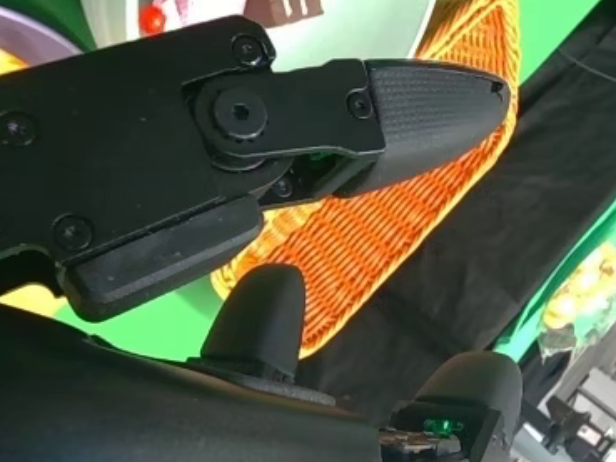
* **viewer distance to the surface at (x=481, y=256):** 102.5 centimetres.
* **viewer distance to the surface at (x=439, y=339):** 98.4 centimetres.
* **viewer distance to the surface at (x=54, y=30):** 32.0 centimetres.
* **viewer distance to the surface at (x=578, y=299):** 103.7 centimetres.
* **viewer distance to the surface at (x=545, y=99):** 111.7 centimetres.
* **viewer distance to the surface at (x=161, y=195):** 8.0 centimetres.
